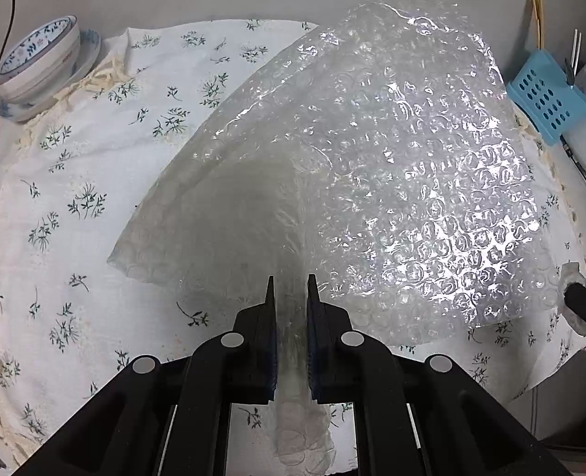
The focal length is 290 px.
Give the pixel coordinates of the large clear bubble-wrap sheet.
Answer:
[386, 156]

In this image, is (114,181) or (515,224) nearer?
(515,224)

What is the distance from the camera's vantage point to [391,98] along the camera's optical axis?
5.63 inches

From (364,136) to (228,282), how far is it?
10.4 cm

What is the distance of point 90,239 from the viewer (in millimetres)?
200

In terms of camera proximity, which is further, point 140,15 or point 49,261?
point 140,15

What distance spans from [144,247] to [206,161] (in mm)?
57

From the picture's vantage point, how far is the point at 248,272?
133 mm

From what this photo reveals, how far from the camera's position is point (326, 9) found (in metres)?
0.324

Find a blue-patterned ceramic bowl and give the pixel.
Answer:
(40, 54)

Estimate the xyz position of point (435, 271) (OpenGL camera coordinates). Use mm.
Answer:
(75, -18, -136)

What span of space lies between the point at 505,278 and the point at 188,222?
18.5cm

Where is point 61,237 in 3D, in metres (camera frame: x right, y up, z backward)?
(-0.209, -0.004, -0.195)

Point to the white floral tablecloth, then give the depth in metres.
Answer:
(61, 202), 0.205 metres

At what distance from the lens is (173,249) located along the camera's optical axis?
137 millimetres

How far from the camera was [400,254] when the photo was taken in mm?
136

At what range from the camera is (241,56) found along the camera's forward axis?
0.300m

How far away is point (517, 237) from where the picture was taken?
137mm

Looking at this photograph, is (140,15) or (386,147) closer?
(386,147)

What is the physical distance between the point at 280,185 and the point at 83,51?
1.286ft
